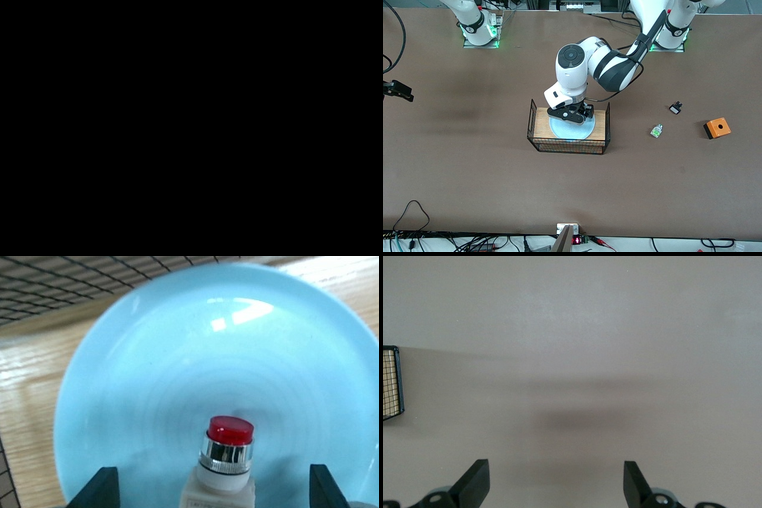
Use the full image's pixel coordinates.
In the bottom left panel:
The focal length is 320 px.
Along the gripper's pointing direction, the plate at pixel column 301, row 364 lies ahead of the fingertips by 2.8 cm.
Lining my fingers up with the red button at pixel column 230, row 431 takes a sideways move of 0.7 cm to the right.
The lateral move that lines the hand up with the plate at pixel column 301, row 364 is 4.8 cm to the right.
